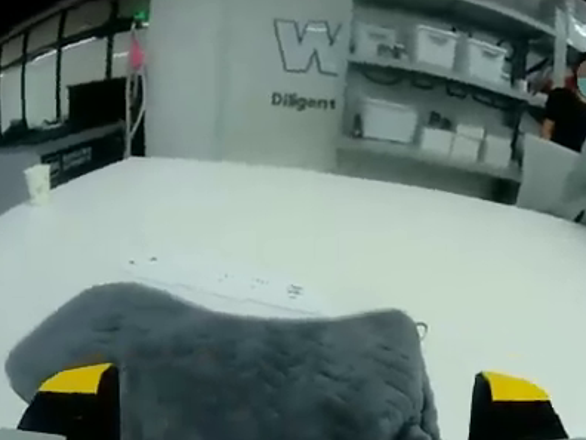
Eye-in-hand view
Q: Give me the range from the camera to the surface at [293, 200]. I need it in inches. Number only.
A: 26.3
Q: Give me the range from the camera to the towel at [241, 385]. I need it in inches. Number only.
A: 8.1
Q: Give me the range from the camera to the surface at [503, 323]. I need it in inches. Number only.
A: 12.6
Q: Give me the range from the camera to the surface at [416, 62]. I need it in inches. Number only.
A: 62.9
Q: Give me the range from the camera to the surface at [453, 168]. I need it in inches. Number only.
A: 92.6
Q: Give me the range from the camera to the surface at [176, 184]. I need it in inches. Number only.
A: 28.6
